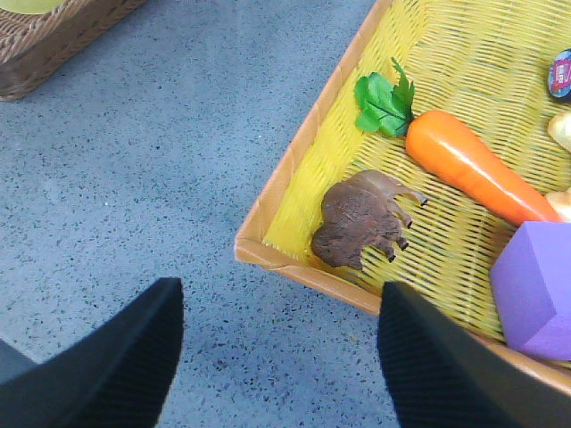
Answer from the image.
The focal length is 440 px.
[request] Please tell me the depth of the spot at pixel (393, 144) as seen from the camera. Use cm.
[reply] Around 35.8 centimeters.
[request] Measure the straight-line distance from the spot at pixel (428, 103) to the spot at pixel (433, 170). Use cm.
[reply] Around 8.9 centimeters.
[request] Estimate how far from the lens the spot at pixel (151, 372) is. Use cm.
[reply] Around 9.4 centimeters.
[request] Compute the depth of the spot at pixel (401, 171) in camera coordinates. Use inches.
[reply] Around 13.5 inches.
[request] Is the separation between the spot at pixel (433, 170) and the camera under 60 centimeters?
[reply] Yes.
